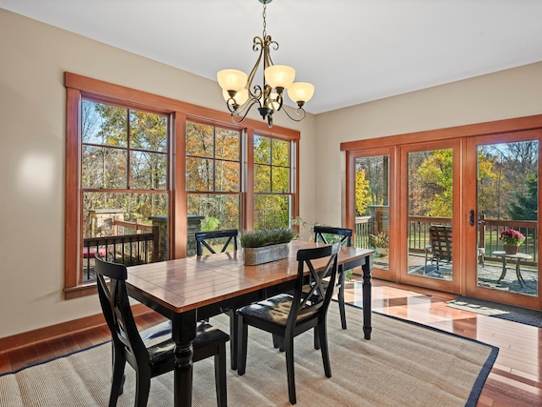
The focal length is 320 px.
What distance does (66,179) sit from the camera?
2888 millimetres

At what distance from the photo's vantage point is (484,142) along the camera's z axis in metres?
3.70

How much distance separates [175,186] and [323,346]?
2319 mm

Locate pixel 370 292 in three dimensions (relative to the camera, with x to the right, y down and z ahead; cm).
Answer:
(87, 78, 276)

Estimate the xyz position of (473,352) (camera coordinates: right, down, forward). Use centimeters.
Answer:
(164, 120, 251)

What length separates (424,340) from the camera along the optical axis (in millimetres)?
2722

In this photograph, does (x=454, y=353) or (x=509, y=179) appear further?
(x=509, y=179)

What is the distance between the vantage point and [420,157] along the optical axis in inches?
168

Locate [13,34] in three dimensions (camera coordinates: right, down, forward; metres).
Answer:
(-2.06, -1.35, 2.63)

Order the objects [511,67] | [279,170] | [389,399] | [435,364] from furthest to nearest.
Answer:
[279,170] → [511,67] → [435,364] → [389,399]

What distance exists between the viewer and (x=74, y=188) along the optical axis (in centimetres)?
294

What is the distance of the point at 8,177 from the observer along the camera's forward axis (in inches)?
103

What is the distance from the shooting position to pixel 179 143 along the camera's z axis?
11.9ft

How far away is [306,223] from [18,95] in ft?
12.7

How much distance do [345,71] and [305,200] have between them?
222cm

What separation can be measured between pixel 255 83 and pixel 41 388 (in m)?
3.57

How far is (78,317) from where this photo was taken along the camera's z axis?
118 inches

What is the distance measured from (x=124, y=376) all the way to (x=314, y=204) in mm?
3935

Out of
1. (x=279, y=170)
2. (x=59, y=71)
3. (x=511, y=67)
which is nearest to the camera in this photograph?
(x=59, y=71)

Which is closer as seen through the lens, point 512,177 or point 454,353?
point 454,353

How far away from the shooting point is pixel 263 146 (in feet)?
15.5

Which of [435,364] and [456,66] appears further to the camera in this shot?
[456,66]

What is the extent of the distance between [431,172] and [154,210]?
3.52 m
